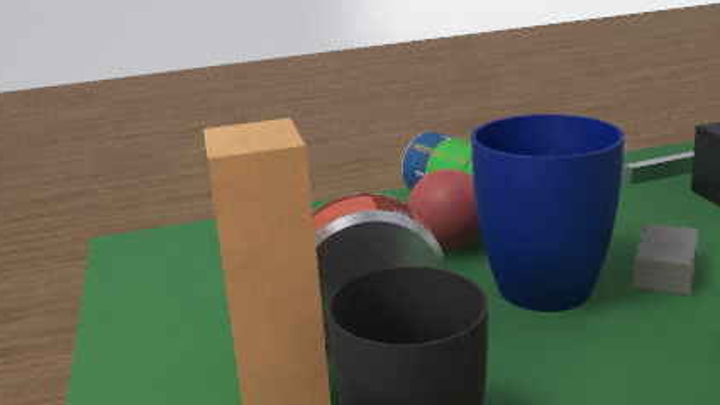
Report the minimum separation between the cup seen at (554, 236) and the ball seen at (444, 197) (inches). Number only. 0.8
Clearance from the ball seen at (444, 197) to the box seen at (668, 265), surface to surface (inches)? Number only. 3.8
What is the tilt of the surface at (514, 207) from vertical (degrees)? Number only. 4
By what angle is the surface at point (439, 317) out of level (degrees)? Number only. 87
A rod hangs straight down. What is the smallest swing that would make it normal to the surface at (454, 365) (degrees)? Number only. 89
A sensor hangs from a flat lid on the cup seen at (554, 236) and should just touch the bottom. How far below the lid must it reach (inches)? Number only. 3.8
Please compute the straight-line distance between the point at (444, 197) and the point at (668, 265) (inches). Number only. 5.5
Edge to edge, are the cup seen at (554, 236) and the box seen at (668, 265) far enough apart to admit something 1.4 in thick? no
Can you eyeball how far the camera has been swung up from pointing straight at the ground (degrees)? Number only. 68
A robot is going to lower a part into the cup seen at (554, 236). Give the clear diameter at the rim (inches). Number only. 3.2
